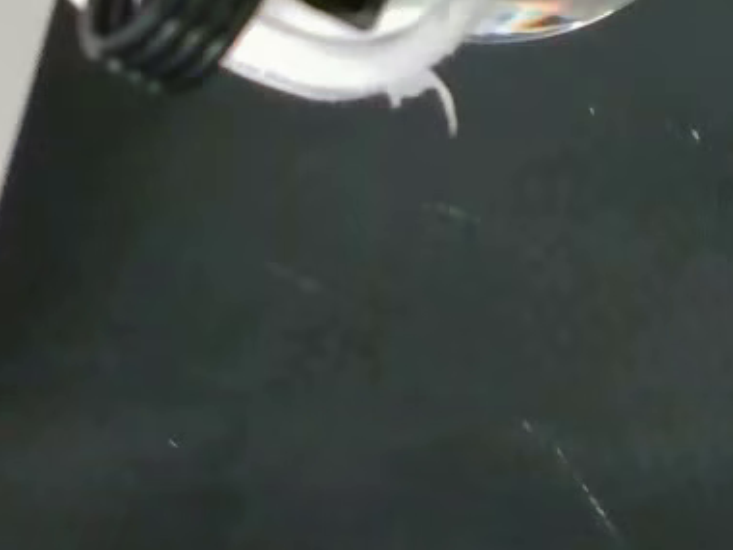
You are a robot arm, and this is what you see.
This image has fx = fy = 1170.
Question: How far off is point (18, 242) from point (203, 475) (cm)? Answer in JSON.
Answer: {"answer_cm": 6.5}

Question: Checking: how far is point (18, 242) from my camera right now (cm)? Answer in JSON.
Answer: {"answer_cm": 23.9}

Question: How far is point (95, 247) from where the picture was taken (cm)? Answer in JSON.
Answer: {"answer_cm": 23.7}

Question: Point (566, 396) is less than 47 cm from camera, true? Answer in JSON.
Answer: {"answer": true}

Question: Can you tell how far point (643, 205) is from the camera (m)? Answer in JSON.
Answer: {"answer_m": 0.239}

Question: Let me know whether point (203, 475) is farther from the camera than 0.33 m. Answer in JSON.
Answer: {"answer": false}

